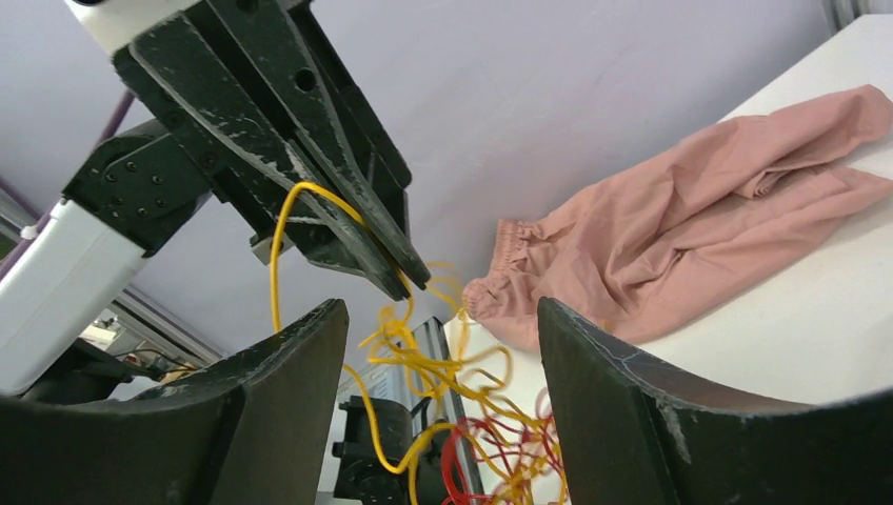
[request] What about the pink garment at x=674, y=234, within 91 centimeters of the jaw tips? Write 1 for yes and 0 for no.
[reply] 1
